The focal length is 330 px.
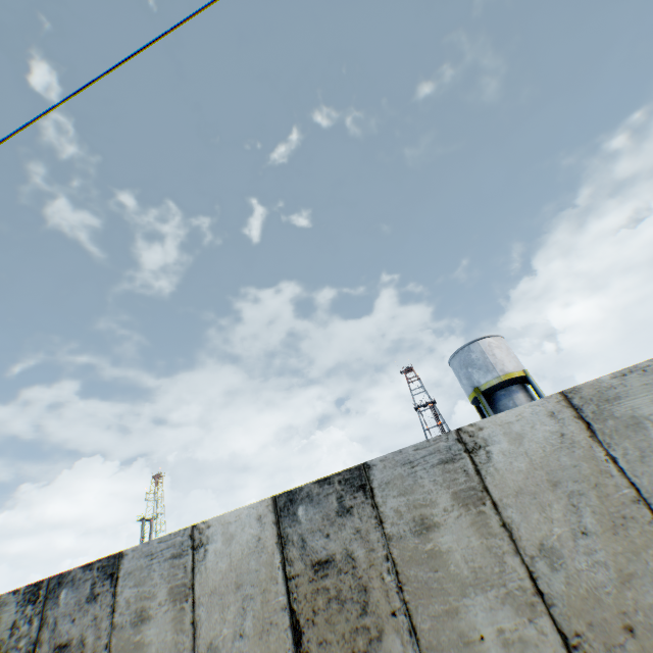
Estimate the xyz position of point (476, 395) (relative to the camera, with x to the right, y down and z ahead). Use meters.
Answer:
(9.65, 4.42, 20.94)

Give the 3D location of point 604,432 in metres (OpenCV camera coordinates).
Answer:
(2.88, 1.09, 3.38)

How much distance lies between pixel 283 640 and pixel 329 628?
53 centimetres

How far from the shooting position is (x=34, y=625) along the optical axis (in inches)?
176

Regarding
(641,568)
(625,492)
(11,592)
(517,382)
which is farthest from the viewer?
(517,382)

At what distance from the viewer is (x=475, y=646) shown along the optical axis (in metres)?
2.94

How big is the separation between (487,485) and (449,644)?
145 centimetres

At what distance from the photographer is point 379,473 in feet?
12.9

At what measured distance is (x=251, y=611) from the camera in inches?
144

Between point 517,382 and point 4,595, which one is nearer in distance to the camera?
point 4,595

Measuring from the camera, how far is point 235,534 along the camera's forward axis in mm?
4152

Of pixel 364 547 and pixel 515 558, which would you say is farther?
pixel 364 547

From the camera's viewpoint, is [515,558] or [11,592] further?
[11,592]

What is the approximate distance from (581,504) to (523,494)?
1.57 ft

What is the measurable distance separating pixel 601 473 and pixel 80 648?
6.43 meters

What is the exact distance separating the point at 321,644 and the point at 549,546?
245cm

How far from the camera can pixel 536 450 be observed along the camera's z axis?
351cm

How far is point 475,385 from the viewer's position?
69.7 feet

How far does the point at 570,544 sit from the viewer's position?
3.05 m

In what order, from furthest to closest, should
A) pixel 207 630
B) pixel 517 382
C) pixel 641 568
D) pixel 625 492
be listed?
pixel 517 382
pixel 207 630
pixel 625 492
pixel 641 568

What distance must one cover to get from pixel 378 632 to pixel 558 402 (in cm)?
304

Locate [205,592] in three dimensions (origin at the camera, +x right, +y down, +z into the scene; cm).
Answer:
(-146, 320, 393)

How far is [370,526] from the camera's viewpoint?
12.1 ft
